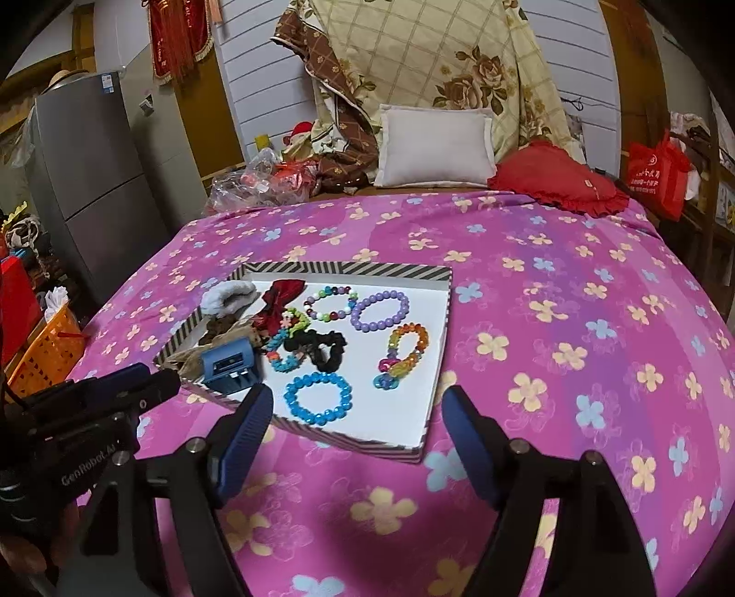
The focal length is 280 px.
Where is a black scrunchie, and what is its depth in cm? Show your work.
Location: (310, 340)
Edge pixels: (286, 339), (342, 355)
Span in the image = √((342 - 286)² + (355 - 339)²) = 58 px
True span ≈ 6.2 cm
Distance = focal length × true span / span in the image = 280 × 6.2 / 58 = 29.9 cm
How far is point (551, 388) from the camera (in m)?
0.21
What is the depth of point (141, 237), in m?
1.12
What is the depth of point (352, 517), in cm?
16.8
